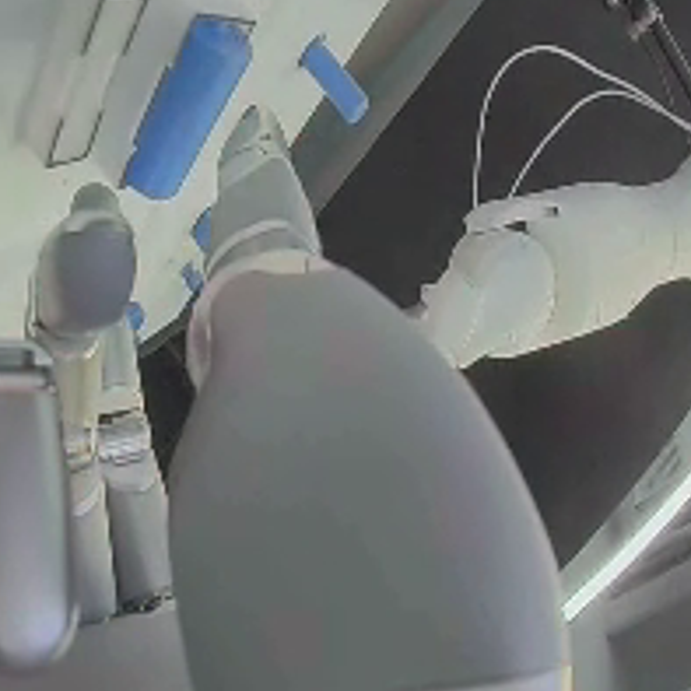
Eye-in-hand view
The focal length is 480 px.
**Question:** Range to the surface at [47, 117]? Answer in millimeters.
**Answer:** About 118 millimeters.

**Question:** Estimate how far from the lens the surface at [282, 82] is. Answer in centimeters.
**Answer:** It's 26.9 centimeters away.

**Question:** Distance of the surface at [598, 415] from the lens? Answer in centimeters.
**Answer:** Its depth is about 106.0 centimeters.

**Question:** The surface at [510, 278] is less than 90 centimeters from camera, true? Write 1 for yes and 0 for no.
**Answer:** 1

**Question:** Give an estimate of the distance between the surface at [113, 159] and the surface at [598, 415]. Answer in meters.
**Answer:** Estimated: 1.146 meters.

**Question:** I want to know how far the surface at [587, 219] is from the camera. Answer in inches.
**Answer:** Its depth is about 16.4 inches.

